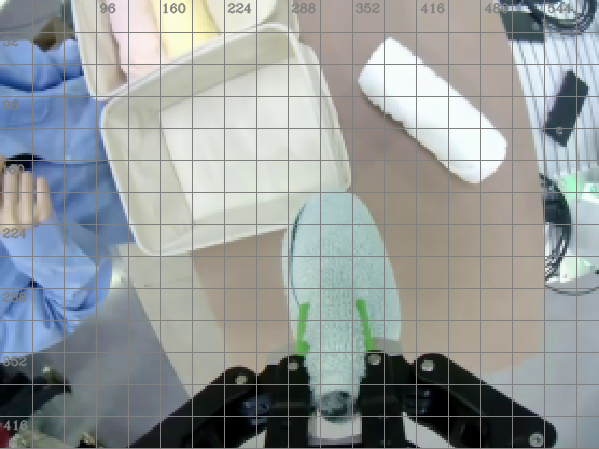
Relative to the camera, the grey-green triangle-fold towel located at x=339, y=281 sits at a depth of 6 inches.
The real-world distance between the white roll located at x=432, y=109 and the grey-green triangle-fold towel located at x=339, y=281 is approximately 12 inches.
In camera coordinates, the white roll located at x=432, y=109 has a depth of 15 inches.
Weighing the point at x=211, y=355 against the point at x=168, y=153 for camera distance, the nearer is the point at x=168, y=153.
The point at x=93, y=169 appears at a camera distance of 20 inches.
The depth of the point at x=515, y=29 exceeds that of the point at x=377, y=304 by 12 inches.
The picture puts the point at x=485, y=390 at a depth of 3 inches.
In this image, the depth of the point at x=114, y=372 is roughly 83 inches.
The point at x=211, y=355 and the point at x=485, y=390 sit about 76 inches from each other.
